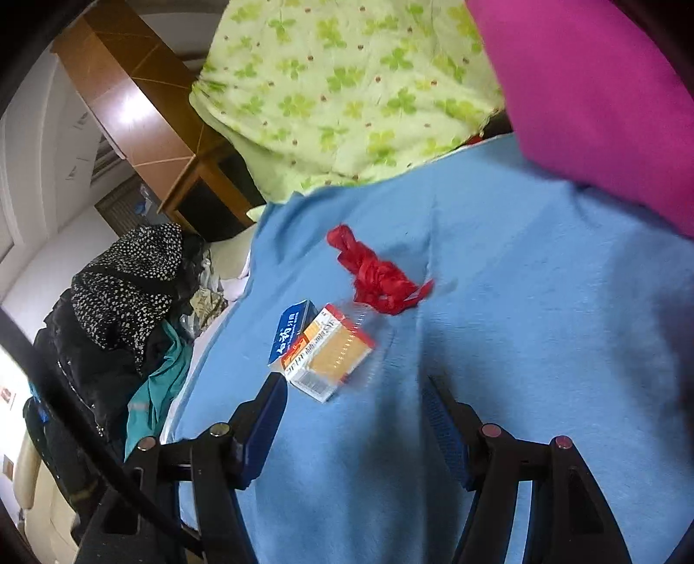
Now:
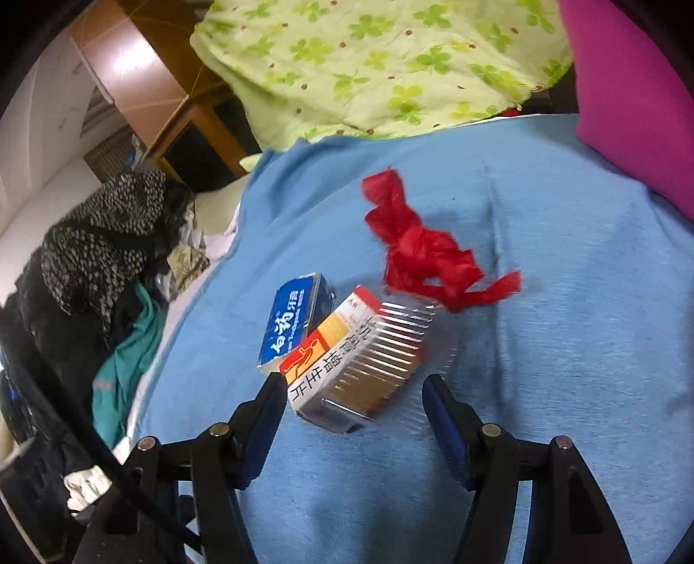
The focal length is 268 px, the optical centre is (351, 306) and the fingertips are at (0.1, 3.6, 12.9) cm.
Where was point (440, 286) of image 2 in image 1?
[386, 298]
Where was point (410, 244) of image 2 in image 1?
[363, 273]
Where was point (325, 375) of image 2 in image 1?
[306, 356]
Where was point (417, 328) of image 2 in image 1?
[360, 323]
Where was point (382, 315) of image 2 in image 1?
[339, 318]
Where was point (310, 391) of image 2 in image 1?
[297, 367]
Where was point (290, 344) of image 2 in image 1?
[289, 346]
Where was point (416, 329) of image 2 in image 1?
[359, 324]
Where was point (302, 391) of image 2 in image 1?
[293, 368]
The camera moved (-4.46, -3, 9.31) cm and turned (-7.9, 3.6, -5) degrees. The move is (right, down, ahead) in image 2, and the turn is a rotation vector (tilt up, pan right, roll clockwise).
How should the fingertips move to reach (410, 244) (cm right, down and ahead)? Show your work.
Same point in image 1: (363, 273)
Lens distortion: small
With the camera's turn undone = (363, 273) rotated by (7.9, -3.6, 5) degrees = (351, 235)
Parallax in x = 351 - 410 = -59 px
Pixels from centre = 351 - 351 = 0 px
Depth = (focal length · move right - pixels from centre · move ahead) / parallax = (268 · (-4.46) - 0 · 9.31) / (-59) = (-1195.28 - 0) / (-59) = -1195.28 / (-59) = 20.3 cm
Right of the camera ≈ 4.6 cm
Down from the camera ≈ -4.9 cm
From the fingertips = (right, down, depth) - fingertips = (4.6, -4.9, 20.3) - (0.1, 3.6, 12.9) = (4.5, -8.5, 7.4) cm
Between the fingers? no
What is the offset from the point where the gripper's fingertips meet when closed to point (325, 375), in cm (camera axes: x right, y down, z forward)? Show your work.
Same point in image 1: (306, 356)
Lens distortion: small
With the camera's turn undone = (306, 356) rotated by (7.9, -3.6, 5) degrees = (287, 314)
Parallax in y = 314 - 375 = -61 px
Pixels from centre = 314 - 306 = 8 px
Depth = (focal length · move down - pixels from centre · move ahead) / parallax = (268 · (-3) - 8 · 9.31) / (-61) = (-804 - 74.48) / (-61) = -878.48 / (-61) = 14.4 cm
Right of the camera = (x - centre x) · depth / focal length = (325 - 351) · 14.4 / 268 = -1.4 cm
Down from the camera = (y - centre y) · depth / focal length = (375 - 306) · 14.4 / 268 = 3.7 cm
From the fingertips = (right, down, depth) - fingertips = (-1.4, 3.7, 14.4) - (0.1, 3.6, 12.9) = (-1.5, 0.1, 1.5) cm
Between the fingers? maybe
